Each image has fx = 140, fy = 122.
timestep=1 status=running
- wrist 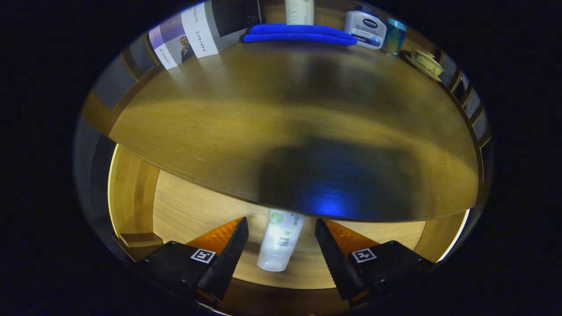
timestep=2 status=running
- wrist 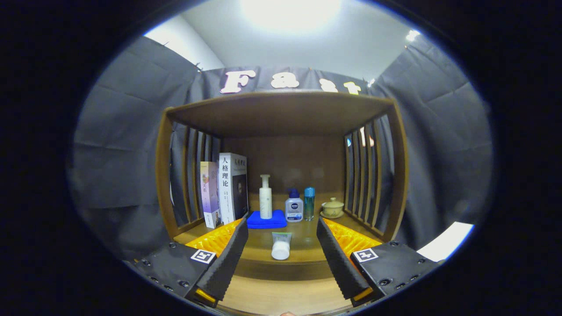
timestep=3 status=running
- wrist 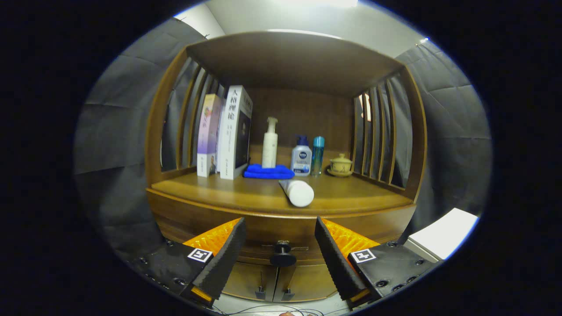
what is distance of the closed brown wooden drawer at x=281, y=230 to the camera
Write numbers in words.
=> Eighteen centimetres
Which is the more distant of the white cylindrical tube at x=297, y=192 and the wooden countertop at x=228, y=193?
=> The wooden countertop
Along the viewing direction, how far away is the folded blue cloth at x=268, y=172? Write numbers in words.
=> Thirty-seven centimetres
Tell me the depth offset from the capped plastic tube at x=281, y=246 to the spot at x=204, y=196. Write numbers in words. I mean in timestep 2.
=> Eleven centimetres
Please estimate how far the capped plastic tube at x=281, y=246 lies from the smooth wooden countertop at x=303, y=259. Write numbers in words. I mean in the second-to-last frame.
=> Six centimetres
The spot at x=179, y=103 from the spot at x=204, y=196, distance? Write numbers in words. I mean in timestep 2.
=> Ninety-nine centimetres
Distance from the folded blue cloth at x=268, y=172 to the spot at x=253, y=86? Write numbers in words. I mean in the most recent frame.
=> Forty centimetres
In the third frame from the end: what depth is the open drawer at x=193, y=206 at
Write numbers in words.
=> Seventeen centimetres
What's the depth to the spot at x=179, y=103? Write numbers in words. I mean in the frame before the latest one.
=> Eighty-one centimetres
